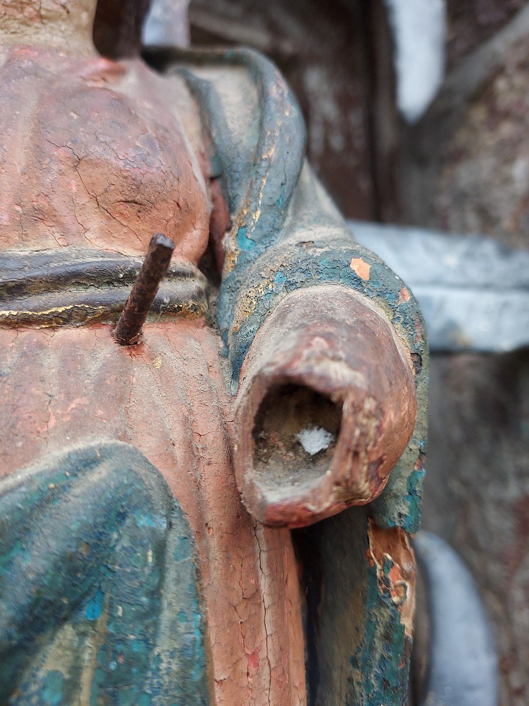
How much jaw opening does the rusty iron nail require in centimeters? Tell me briefly.
Answer: Probably around 0.7 centimetres.
What depth would a depth sensor at the camera report for the rusty iron nail in centimeters? Tell me briefly.
Answer: Roughly 23.8 centimetres from the viewpoint.
